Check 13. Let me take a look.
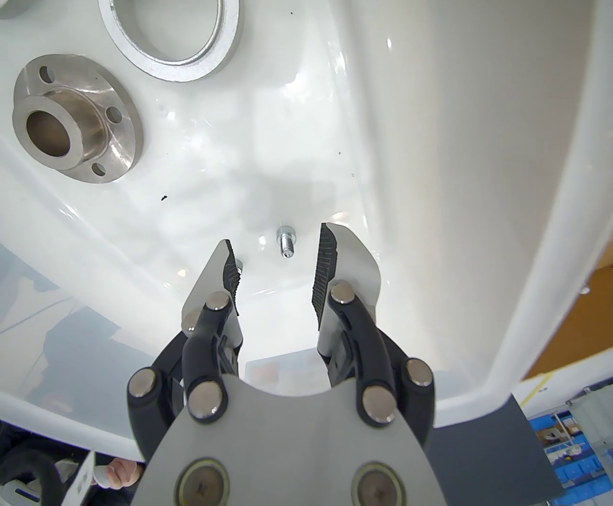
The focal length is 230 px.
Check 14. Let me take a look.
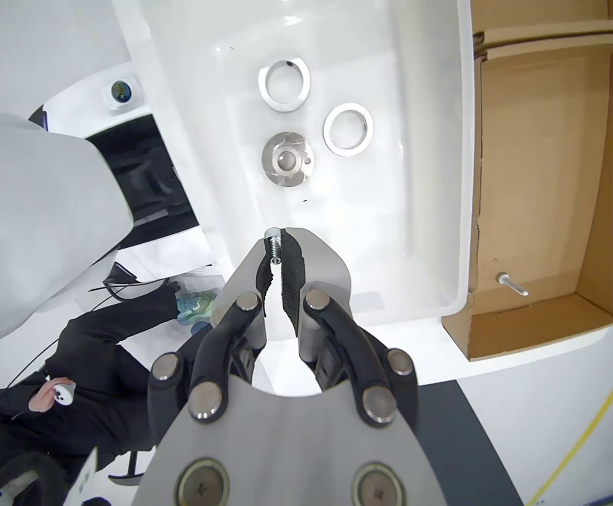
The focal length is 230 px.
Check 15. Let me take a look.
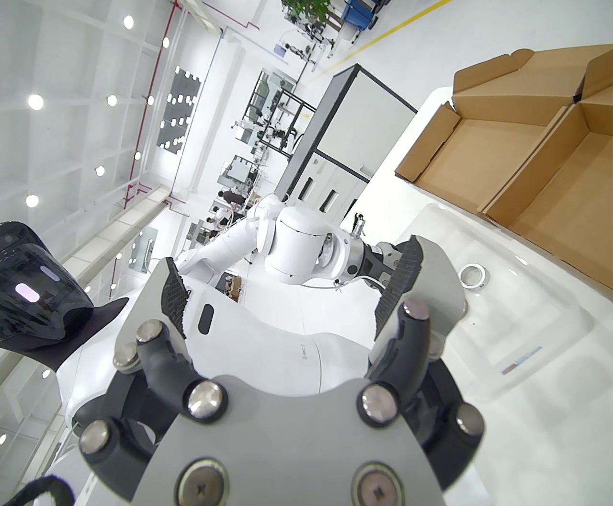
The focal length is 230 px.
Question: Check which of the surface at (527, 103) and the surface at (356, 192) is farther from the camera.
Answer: surface at (356, 192)

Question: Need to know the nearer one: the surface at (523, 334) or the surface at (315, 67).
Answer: surface at (523, 334)

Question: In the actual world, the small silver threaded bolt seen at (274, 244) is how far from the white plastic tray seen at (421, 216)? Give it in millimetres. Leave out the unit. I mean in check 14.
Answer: 217

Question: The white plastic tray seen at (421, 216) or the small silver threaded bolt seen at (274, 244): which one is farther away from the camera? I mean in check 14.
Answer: white plastic tray

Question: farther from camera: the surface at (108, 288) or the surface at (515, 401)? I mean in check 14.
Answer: surface at (515, 401)

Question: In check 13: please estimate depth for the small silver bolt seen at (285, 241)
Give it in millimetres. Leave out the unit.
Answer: 141

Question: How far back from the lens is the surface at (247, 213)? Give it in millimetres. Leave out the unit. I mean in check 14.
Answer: 280

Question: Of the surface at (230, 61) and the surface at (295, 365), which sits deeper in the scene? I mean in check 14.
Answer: surface at (295, 365)

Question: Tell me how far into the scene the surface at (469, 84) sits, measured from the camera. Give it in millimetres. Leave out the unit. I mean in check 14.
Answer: 135

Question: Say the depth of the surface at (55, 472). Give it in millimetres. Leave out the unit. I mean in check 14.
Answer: 614

